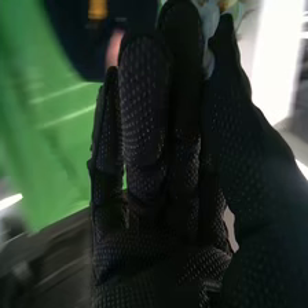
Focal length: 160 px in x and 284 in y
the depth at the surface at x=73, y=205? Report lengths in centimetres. 132.9
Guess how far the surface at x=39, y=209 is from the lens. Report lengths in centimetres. 121.8
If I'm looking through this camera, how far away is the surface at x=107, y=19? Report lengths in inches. 24.3
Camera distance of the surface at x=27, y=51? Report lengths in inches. 38.2
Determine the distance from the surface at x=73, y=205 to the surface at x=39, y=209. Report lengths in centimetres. 24.3
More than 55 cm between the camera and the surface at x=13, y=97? yes
